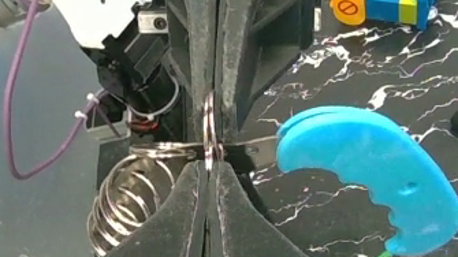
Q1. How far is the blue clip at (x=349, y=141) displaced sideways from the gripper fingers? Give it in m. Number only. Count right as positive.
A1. 0.04

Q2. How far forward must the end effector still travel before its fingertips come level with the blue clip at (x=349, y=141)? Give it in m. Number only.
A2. 0.01

